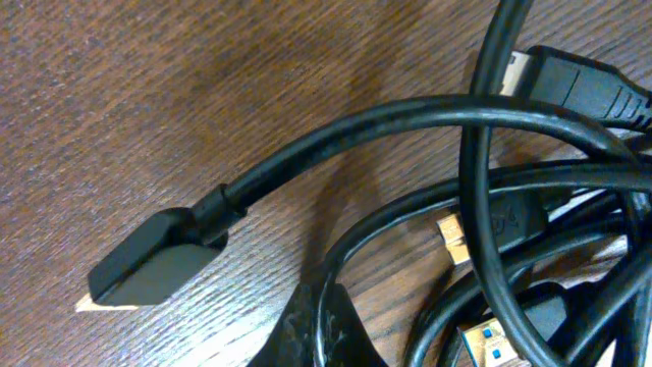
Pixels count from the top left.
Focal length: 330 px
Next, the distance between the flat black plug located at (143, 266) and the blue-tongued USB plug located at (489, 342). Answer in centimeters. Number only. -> 9.2
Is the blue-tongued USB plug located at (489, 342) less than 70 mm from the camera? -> Nope
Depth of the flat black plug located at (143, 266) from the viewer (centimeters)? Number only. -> 5.4
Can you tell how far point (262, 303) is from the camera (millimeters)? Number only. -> 99
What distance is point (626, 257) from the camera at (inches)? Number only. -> 2.9
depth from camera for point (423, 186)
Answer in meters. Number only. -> 0.091
